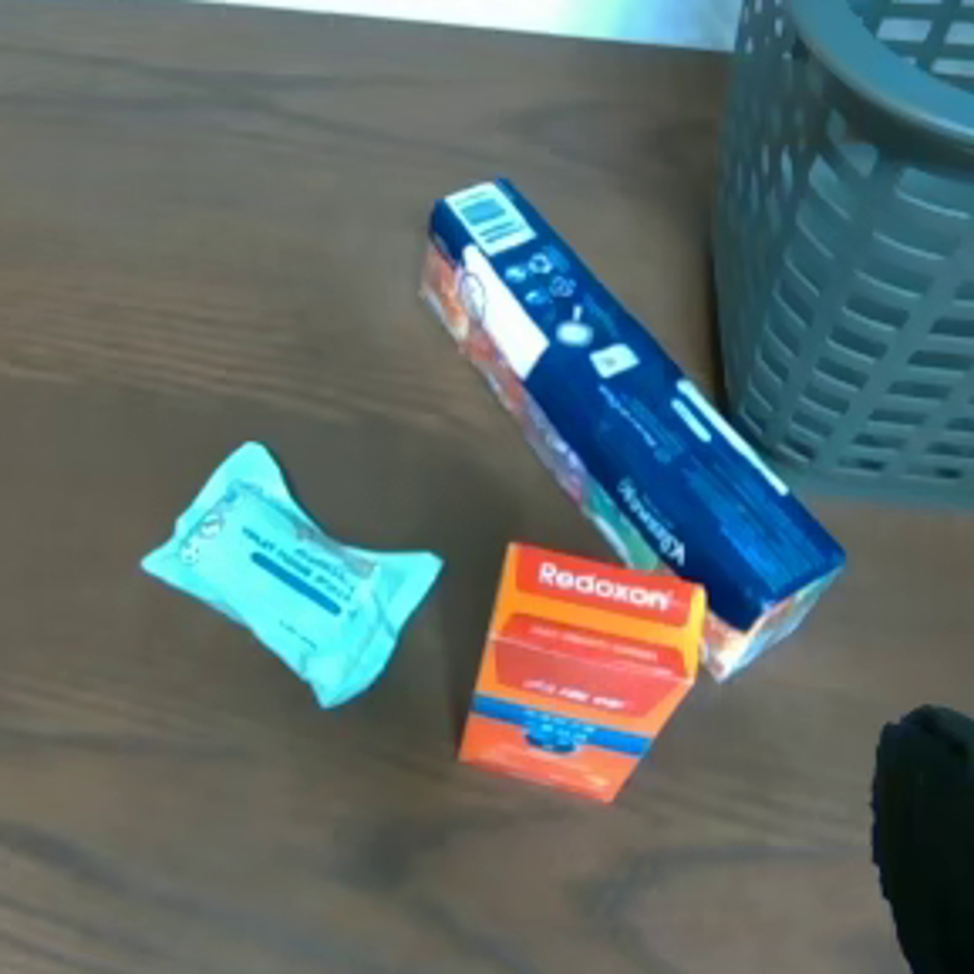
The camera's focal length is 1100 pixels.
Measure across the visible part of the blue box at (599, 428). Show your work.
Actual size ≈ 8.0 cm
Edges: (549, 469), (675, 368)
Apparent size = √((675 - 549)² + (469 - 368)²) = 161 px
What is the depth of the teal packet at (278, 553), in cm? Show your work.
Actual size ≈ 11.7 cm
Edges: (200, 492), (392, 642)
Apparent size = √((392 - 200)² + (642 - 492)²) = 244 px
Distance = focal length × actual size / apparent size = 1100 × 11.7 / 244 = 52.7 cm
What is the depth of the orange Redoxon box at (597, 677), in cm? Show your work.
Actual size ≈ 6.6 cm
Edges: (487, 651), (680, 697)
Apparent size = √((680 - 487)² + (697 - 651)²) = 198 px
Distance = focal length × actual size / apparent size = 1100 × 6.6 / 198 = 36.7 cm
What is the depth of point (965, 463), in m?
0.507
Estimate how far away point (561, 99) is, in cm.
73.9
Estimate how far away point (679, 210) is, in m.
0.675
